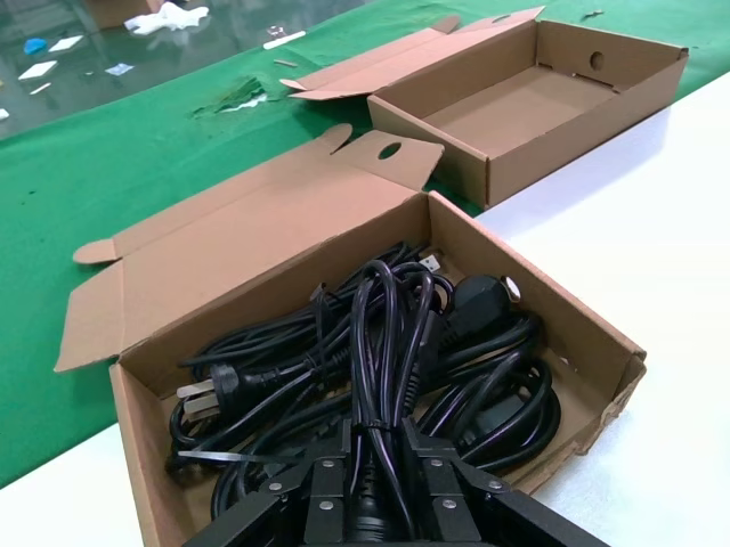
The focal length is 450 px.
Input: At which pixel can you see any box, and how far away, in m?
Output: (536, 309), 0.272m
